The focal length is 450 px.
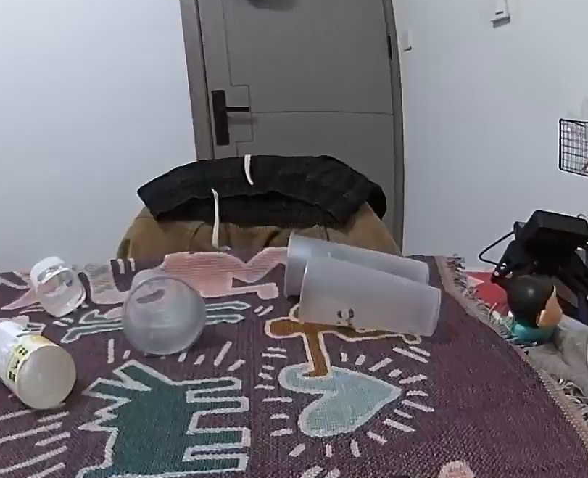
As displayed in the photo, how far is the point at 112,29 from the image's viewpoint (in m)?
1.640

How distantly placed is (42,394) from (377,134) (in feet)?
5.865

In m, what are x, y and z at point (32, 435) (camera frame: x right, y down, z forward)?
(-0.215, 0.156, 0.296)

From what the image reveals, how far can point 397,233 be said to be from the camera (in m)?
1.996

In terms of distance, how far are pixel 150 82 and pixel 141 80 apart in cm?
4.0

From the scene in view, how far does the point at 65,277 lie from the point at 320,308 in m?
0.339

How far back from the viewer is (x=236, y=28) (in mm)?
1717

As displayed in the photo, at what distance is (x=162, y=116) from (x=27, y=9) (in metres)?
0.823

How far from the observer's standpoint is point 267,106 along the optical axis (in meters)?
1.814

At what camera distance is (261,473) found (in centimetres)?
27.3

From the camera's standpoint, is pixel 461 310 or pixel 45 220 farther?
pixel 45 220

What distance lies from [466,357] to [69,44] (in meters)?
1.882

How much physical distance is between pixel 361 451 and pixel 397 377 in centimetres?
11.6

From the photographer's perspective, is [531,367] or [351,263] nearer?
[531,367]

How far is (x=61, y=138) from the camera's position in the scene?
1713mm

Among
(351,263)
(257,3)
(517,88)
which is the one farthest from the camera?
(257,3)

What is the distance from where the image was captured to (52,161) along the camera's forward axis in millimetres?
1725

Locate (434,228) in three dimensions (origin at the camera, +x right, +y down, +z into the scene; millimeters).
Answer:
(541, -60, 1669)

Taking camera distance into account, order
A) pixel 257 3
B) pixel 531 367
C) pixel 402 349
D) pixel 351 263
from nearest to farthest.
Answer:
1. pixel 531 367
2. pixel 402 349
3. pixel 351 263
4. pixel 257 3

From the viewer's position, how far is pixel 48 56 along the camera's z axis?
1.618 m

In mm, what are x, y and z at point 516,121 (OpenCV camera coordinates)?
(595, -340, 1060)

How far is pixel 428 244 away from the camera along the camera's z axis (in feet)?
5.647

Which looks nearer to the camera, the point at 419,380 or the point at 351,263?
the point at 419,380
